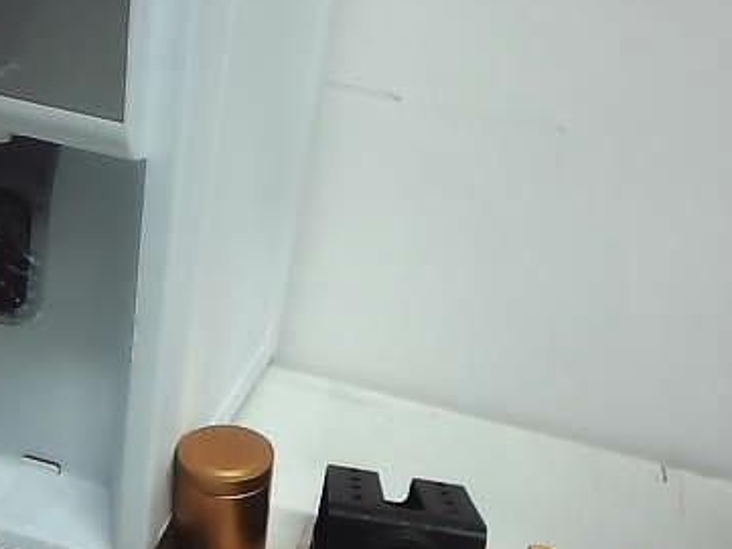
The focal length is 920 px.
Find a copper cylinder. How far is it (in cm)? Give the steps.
Position in the image: (222, 458)
Edges: (172, 504), (266, 509)
Apparent size = √((266 - 172)² + (509 - 504)²) = 94 px
True size ≈ 4.3 cm
Depth = focal length × true size / apparent size = 920 × 4.3 / 94 = 42.1 cm
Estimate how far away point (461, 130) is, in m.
0.555
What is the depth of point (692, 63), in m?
0.512
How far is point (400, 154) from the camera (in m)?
0.570
